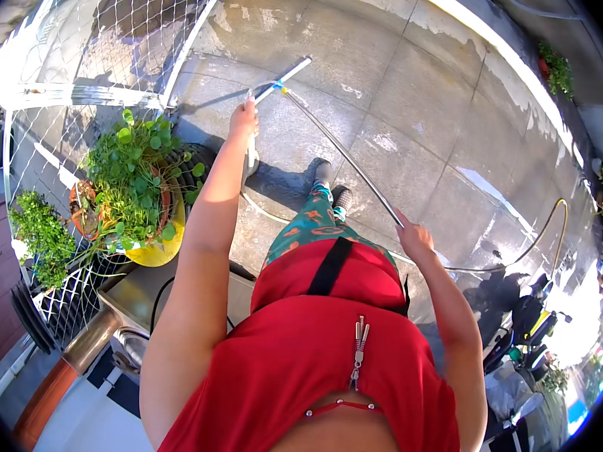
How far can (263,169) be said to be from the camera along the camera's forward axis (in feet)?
4.195

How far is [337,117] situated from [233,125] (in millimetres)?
902

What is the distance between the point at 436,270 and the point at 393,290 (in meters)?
0.158

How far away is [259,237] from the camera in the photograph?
1.407 metres

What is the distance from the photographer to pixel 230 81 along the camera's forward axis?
44.18 inches

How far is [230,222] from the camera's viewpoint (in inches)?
15.88

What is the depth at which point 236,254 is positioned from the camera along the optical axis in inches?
58.69

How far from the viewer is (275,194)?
1.333m

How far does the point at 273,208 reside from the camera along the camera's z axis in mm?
1365

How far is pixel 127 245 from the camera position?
0.645 metres

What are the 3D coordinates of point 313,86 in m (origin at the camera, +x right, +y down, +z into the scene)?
(0.071, -0.766, 1.115)

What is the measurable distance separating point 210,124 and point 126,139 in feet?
2.429

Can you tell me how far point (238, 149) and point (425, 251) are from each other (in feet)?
1.456

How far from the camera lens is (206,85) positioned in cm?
113.6

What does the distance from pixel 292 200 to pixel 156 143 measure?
2.821 feet

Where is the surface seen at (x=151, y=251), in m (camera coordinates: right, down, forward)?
(-0.690, 0.125, 0.904)

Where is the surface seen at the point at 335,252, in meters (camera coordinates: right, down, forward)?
(0.058, 0.045, 0.394)

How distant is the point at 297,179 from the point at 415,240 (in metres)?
0.916
